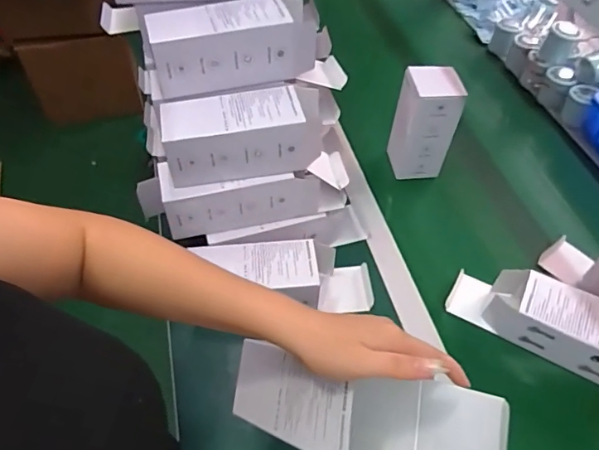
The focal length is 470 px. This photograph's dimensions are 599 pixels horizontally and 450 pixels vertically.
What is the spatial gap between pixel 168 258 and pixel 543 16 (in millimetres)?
1091

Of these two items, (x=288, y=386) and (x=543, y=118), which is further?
(x=543, y=118)

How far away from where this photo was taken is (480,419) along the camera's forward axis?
326mm

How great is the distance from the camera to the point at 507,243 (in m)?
0.818

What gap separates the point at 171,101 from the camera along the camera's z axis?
0.563 metres

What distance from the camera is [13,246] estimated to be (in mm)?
294

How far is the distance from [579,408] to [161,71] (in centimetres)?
62.9

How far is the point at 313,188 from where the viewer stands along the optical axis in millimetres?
611

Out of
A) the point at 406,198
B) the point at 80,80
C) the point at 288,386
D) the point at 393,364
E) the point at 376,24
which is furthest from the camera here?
the point at 80,80

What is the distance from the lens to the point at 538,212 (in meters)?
0.794

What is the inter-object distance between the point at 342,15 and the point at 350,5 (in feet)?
0.148

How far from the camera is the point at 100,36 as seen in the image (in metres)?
1.704

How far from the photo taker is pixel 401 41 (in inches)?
46.56

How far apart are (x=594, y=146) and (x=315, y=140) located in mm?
577

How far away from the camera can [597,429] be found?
1.804 feet

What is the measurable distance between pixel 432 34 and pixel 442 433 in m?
1.042

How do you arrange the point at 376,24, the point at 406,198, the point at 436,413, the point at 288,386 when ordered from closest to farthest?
1. the point at 436,413
2. the point at 288,386
3. the point at 406,198
4. the point at 376,24

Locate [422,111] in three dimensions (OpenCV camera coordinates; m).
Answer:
(0.179, -0.165, 0.695)

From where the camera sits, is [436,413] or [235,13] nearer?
[436,413]

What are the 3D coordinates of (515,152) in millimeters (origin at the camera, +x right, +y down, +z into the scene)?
(378, -126, 839)

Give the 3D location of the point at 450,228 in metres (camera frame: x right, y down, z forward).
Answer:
(0.275, 0.006, 0.871)

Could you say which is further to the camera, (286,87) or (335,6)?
(335,6)

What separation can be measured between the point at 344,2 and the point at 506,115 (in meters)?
0.629
